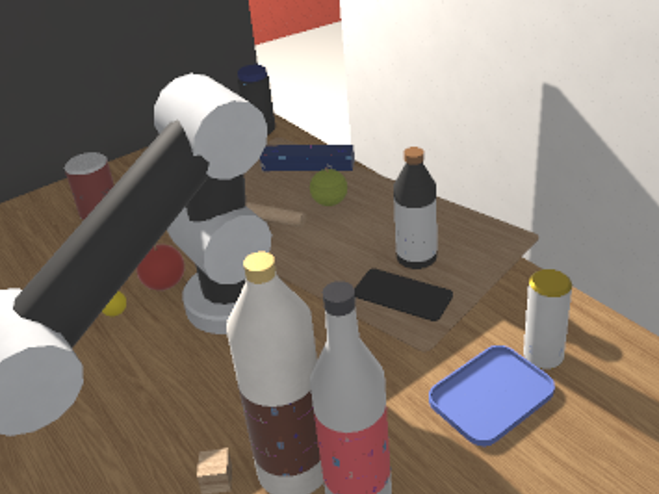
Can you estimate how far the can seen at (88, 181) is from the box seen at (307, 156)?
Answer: They're about 40.3 centimeters apart.
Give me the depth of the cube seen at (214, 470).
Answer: The depth is 87.8 centimeters.
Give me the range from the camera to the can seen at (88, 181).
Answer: Its depth is about 131.2 centimeters.
